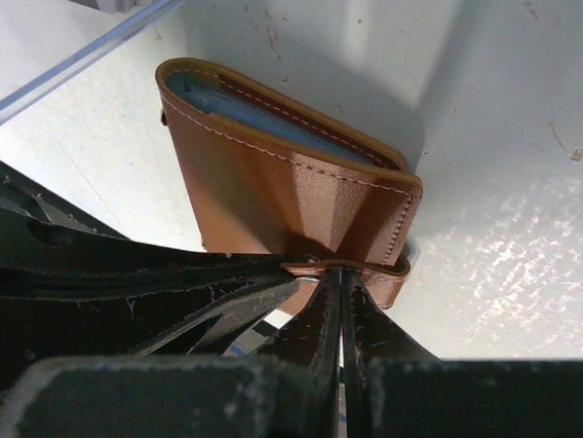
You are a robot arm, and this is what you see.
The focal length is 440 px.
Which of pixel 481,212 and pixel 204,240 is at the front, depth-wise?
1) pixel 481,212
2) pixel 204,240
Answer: 1) pixel 481,212
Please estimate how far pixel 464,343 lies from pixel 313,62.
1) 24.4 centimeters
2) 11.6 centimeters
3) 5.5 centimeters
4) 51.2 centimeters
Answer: 2) 11.6 centimeters
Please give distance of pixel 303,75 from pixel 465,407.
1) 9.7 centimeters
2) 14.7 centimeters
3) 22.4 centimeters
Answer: 1) 9.7 centimeters
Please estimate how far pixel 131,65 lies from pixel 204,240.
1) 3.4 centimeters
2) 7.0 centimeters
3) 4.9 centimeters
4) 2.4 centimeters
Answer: 2) 7.0 centimeters
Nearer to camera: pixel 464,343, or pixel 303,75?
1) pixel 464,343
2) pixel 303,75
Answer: 2) pixel 303,75
